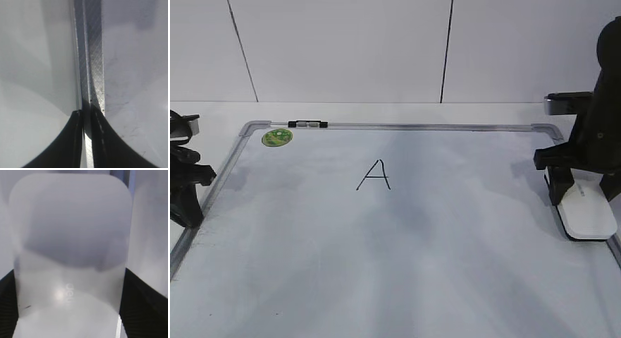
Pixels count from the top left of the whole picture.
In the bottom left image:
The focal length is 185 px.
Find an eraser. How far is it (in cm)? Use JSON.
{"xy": [70, 243], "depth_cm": 9.6}
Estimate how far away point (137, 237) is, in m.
0.16
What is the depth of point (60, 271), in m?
0.10
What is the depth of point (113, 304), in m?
0.11
